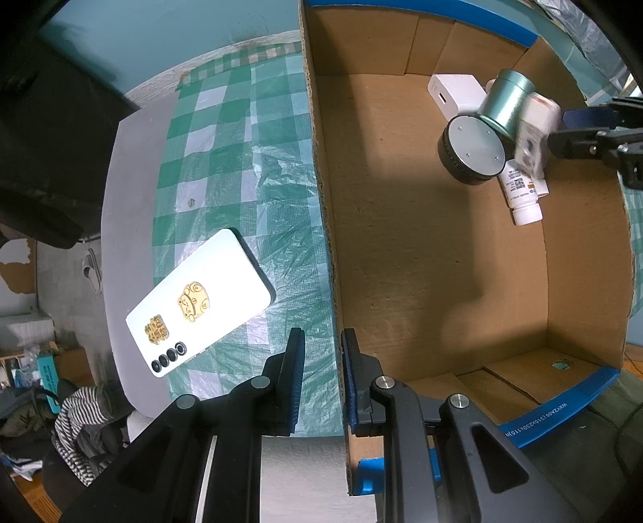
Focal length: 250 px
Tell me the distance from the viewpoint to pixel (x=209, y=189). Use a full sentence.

From the viewpoint of this photo, pixel (x=209, y=189) is 7.8 in away.

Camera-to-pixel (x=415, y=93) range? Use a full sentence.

Pixel (x=415, y=93) has a depth from the camera of 7.2 in.

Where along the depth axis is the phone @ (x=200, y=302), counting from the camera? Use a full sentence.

The depth of the phone @ (x=200, y=302) is 7.6 in.

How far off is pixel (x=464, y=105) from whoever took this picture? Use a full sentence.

From the viewpoint of this photo, pixel (x=464, y=105) is 6.0 in away.

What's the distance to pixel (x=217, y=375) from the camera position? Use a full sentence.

Looking through the camera, pixel (x=217, y=375) is about 7.7 in away.

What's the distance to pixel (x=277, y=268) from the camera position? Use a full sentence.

The depth of pixel (x=277, y=268) is 7.6 in.

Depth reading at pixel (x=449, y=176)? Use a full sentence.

Pixel (x=449, y=176) has a depth from the camera of 7.1 in.

